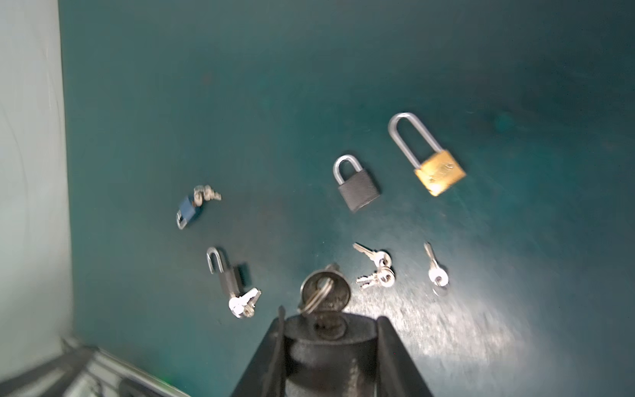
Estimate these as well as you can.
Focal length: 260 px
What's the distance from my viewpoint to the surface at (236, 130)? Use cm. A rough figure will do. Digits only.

33

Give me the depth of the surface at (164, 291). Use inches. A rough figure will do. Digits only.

17

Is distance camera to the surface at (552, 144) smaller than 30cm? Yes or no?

yes

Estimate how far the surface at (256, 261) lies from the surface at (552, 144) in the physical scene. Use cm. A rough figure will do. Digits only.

31

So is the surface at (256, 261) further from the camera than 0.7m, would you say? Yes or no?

no

